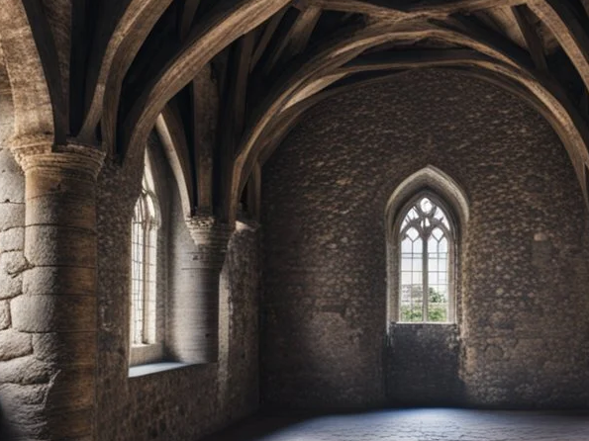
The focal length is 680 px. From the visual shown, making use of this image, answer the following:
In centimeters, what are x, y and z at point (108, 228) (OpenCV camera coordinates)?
(-180, 9, 703)

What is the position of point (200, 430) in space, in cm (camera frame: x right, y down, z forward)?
(-125, 288, 941)

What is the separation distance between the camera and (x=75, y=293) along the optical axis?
6.11 meters

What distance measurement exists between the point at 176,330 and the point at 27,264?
164 inches

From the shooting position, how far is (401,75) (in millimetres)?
12659

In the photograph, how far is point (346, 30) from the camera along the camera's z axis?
33.9 ft

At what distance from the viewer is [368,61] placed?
11738 mm

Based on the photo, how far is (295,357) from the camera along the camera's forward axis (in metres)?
12.4

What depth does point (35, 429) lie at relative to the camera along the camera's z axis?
5838mm

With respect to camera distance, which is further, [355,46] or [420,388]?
[420,388]

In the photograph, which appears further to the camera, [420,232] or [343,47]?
[420,232]

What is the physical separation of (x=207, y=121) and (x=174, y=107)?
2.02ft

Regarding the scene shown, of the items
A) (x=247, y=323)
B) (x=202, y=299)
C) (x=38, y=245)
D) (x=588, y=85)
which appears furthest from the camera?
(x=247, y=323)

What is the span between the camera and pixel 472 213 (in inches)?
487

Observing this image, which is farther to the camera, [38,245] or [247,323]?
[247,323]

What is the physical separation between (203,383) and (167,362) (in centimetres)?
57

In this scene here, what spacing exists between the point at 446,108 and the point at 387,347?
4.67 meters

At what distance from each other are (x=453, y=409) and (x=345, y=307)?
2.70m

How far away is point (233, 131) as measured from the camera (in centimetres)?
1017

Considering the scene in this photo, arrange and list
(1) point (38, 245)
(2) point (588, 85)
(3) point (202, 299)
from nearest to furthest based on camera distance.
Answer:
(1) point (38, 245), (2) point (588, 85), (3) point (202, 299)

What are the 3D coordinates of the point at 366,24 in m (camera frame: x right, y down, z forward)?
(1.11, -2.93, 10.17)

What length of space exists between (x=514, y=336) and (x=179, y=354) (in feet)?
19.6

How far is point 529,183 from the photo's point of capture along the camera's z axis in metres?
12.2
